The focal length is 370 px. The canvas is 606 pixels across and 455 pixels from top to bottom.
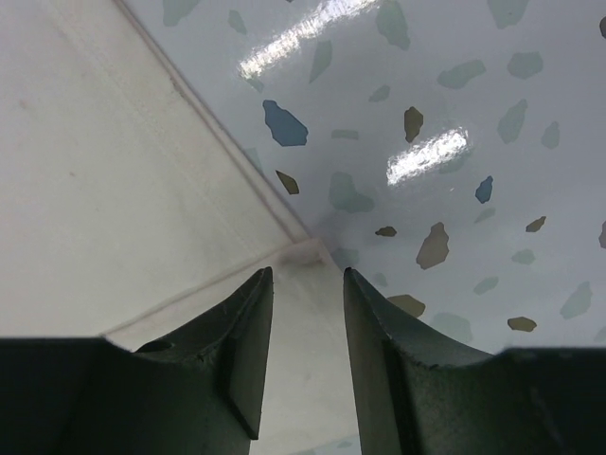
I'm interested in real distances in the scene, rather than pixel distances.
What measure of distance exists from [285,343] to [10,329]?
0.488 feet

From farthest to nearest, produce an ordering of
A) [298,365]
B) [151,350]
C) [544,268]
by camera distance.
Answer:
[298,365] → [544,268] → [151,350]

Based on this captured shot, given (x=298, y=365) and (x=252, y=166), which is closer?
(x=252, y=166)

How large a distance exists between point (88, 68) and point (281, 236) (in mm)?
100

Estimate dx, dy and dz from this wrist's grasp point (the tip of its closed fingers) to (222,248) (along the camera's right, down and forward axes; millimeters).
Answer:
(-38, -11, 20)

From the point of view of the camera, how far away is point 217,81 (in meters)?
0.14

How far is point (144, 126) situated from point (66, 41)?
0.04 metres

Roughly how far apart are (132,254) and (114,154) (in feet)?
0.15

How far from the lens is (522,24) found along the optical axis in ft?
0.41

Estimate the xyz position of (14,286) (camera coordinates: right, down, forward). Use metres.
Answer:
(-0.150, 0.027, 0.186)

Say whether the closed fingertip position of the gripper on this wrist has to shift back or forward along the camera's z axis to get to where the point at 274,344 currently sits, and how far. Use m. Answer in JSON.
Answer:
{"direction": "forward", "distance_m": 0.041}

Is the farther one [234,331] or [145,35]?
[145,35]

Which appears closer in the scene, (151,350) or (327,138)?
(151,350)

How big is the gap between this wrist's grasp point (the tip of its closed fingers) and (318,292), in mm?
29

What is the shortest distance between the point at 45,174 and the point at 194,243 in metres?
0.07

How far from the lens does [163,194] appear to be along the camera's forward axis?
16.0cm

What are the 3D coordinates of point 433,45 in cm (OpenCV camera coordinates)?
(4.3, -6.6, 13.0)

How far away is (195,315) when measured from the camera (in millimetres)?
186

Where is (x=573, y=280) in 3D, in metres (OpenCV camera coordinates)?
(0.118, 0.021, 0.165)

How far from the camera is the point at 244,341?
0.09 metres

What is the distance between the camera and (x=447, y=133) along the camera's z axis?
0.14 meters

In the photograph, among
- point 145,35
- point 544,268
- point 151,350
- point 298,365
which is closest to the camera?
point 151,350

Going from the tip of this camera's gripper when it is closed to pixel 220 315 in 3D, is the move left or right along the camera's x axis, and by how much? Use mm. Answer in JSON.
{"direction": "left", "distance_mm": 22}

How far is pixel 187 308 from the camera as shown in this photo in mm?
185

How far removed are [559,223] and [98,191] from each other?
0.20 meters

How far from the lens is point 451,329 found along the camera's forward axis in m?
0.18

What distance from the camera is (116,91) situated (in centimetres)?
14.4
